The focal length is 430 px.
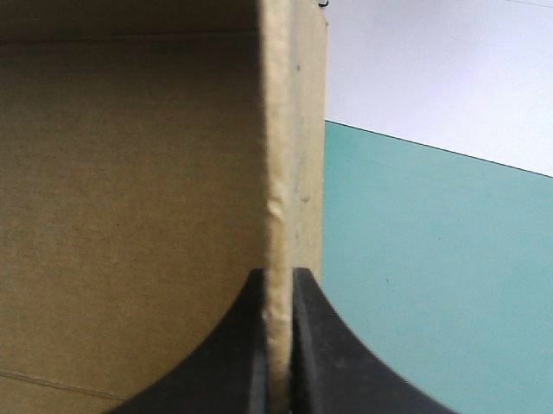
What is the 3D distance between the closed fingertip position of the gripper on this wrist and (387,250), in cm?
42.8

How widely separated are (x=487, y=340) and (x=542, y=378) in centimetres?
5.9

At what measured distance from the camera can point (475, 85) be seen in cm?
62.8

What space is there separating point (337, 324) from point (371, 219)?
0.475m

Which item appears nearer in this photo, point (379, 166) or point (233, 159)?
point (233, 159)

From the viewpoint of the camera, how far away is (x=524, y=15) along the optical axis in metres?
0.640

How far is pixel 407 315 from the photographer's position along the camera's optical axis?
481mm

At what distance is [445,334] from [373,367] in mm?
447

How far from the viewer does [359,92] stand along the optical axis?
25.75 inches

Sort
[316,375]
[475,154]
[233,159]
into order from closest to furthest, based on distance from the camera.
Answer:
[316,375] < [233,159] < [475,154]

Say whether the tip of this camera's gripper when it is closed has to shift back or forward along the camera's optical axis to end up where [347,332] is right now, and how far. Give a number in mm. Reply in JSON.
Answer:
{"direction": "back", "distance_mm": 37}

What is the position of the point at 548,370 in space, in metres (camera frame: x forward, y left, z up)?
(0.440, -0.279, -0.188)

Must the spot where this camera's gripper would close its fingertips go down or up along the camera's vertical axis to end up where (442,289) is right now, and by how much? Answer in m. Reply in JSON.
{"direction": "down", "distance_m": 0.086}

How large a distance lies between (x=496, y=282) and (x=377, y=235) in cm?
14.1

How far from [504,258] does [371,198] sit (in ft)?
0.551

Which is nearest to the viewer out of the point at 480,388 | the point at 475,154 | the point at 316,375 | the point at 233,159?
the point at 316,375

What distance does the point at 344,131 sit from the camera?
24.89 inches

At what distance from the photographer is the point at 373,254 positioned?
52.4cm

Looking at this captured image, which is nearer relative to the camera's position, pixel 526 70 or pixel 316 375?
pixel 316 375

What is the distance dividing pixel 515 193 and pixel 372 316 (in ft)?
0.828

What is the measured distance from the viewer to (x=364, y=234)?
53.9cm

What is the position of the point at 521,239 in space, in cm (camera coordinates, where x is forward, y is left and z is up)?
(52.0, -29.7, -6.3)

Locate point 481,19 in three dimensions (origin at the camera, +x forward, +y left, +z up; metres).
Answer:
(0.649, -0.310, 0.253)

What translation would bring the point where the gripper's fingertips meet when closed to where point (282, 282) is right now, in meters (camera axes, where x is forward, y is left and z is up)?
(-0.025, 0.000, 0.010)

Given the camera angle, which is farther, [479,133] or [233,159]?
[479,133]

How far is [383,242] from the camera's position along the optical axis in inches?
20.89

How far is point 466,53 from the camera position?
25.28 inches
